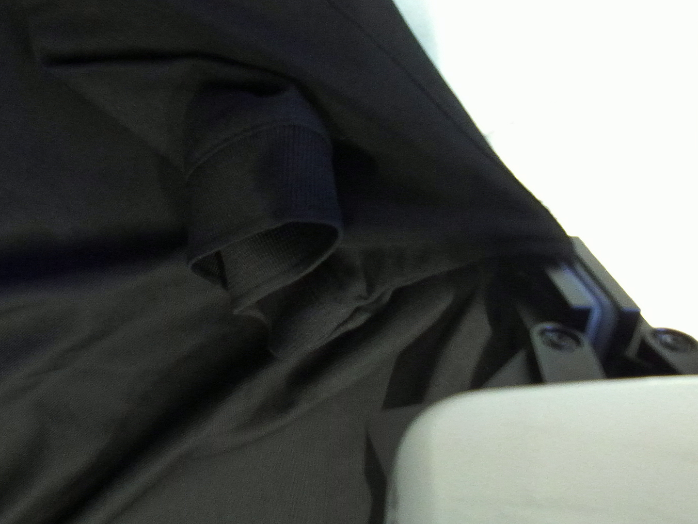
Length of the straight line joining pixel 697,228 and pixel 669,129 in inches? 1.8 in
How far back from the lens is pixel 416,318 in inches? 7.4 in
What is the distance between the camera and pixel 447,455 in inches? 2.9 in
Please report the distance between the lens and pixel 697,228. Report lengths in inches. 8.8 in
